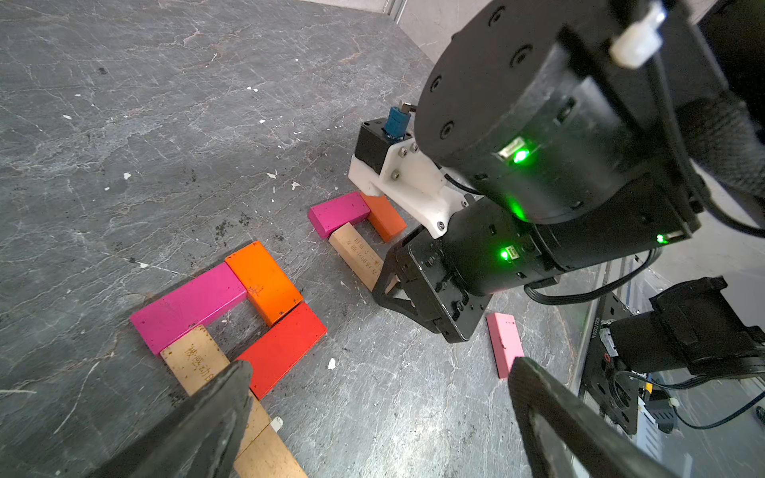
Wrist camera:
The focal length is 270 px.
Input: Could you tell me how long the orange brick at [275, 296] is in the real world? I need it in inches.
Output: 2.3 in.
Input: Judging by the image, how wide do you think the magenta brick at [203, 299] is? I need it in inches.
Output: 1.1 in.
